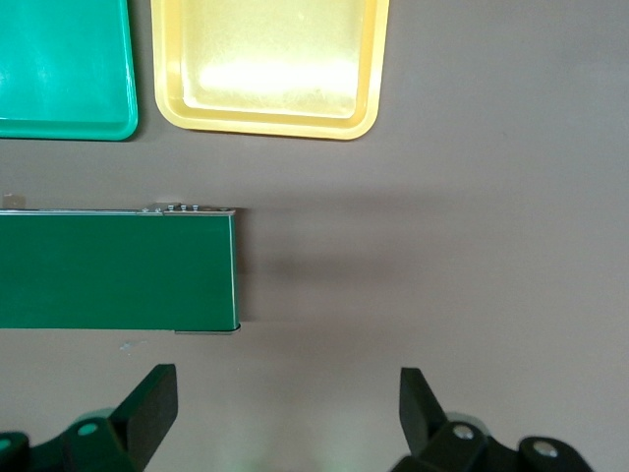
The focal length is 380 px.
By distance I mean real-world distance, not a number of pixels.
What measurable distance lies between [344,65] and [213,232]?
25.8 centimetres

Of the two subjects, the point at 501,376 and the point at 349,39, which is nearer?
the point at 349,39

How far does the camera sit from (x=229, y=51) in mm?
458

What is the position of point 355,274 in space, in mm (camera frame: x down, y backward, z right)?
(53, -538, 54)

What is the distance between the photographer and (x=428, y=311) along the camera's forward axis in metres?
0.554

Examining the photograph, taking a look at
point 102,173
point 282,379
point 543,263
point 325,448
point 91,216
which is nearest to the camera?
point 91,216

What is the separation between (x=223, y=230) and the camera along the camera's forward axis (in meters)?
0.454

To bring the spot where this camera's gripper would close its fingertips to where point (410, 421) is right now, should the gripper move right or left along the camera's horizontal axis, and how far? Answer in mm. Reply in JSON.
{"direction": "right", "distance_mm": 43}

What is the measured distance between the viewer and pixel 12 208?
50.9cm

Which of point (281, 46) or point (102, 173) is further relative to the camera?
point (102, 173)

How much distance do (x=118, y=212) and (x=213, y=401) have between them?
1.089 feet

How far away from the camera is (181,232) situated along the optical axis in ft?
1.483

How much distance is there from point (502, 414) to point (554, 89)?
19.20 inches

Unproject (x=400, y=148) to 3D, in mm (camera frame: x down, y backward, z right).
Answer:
(-114, -491, 108)

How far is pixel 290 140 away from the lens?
0.487m

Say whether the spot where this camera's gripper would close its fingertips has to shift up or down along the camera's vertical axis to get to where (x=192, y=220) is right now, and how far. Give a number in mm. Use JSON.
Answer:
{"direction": "up", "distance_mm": 80}

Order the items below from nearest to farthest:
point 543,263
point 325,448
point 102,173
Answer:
point 102,173 < point 543,263 < point 325,448

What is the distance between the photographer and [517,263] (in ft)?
1.753

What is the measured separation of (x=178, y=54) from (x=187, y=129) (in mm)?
87

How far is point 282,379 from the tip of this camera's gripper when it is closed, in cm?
45.2

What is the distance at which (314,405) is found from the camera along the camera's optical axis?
59.8 cm

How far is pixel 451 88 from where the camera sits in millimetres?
470

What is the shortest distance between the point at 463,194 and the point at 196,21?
1.305ft

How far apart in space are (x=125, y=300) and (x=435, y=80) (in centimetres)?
47.4

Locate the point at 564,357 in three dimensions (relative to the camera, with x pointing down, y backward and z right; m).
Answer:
(0.184, -0.577, 0.379)

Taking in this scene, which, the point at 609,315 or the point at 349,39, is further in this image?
the point at 609,315

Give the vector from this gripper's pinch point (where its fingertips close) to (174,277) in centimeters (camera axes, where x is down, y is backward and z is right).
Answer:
(-1.0, -30.5, -16.5)
